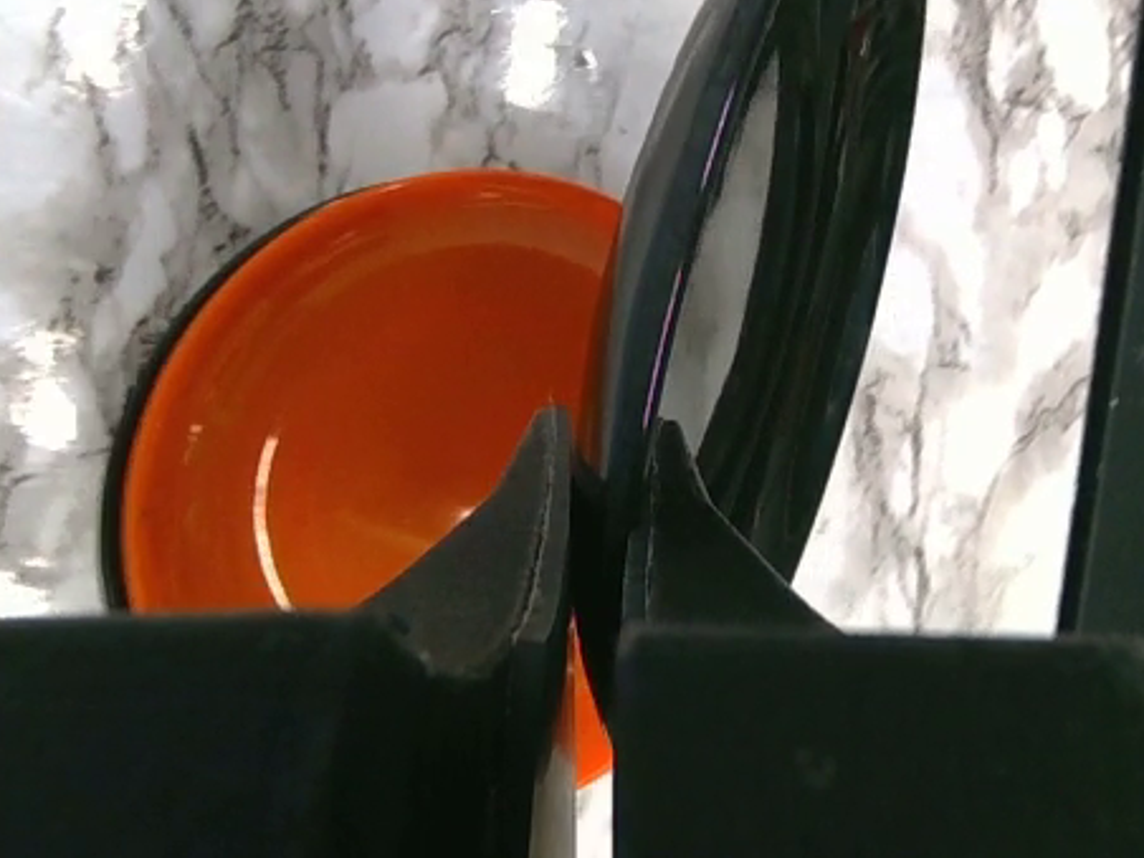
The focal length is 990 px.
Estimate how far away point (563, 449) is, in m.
0.127
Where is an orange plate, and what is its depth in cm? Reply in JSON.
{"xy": [345, 398], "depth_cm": 22.3}
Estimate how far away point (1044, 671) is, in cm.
3.3
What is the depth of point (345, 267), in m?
0.213
